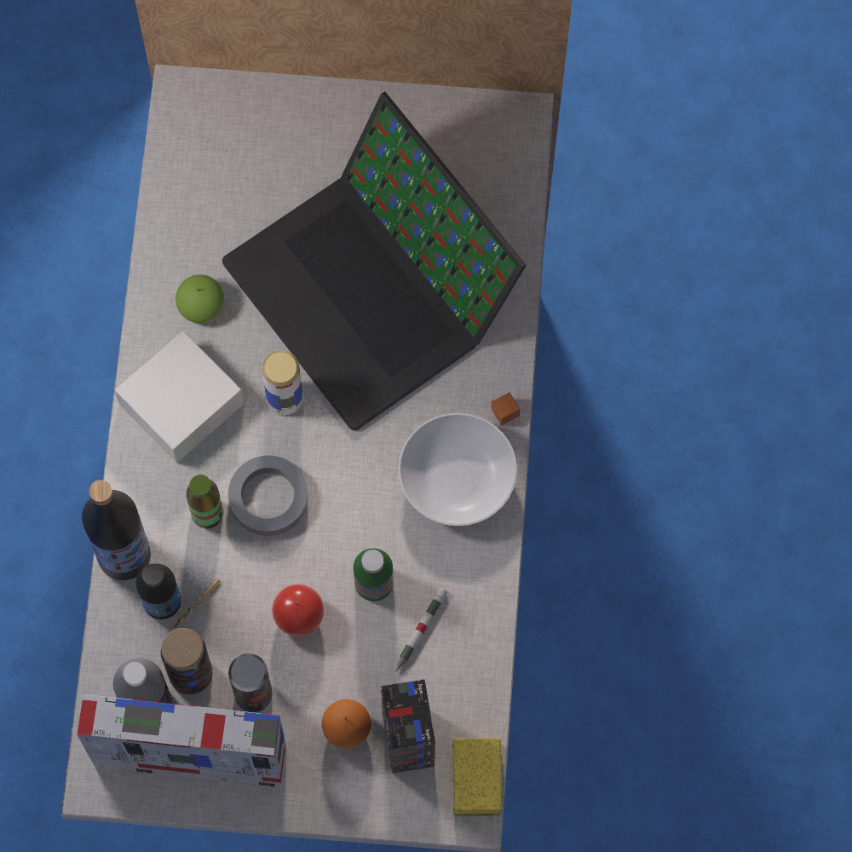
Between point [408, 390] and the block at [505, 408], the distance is 0.14 meters.
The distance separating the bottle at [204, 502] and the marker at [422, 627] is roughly 0.35 meters.
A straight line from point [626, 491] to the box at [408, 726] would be 1.26 meters long.
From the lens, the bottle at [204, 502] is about 3.74 meters away.
